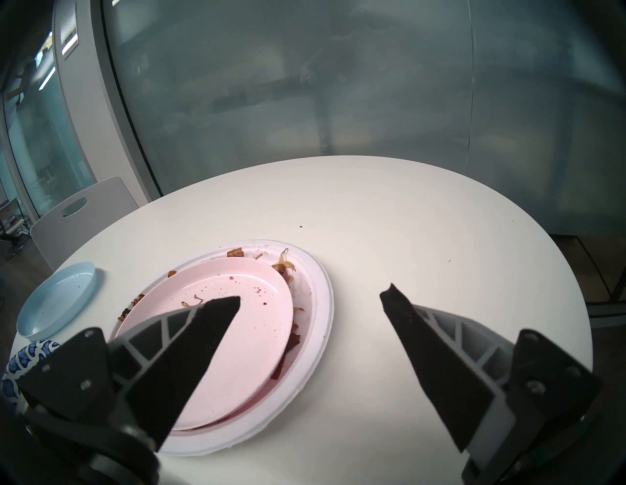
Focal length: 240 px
<question>Range to the point at [463, 274], in m? Digits only.</question>
<answer>0.243</answer>
<question>How far into the scene is the white plate located at [315, 338], counting from the camera, in m? Digits only.</question>
<answer>0.189</answer>
<question>So how far away from us is the point at [123, 296] in this picture, in m? Digits only.</question>
<answer>0.313</answer>
<question>Please tell me the depth of the point at [143, 314] as seen from the camera. [m] Digits only.</question>
<answer>0.239</answer>
<question>Depth estimate for the point at [483, 153], please. [m] Digits only.</question>
<answer>0.629</answer>
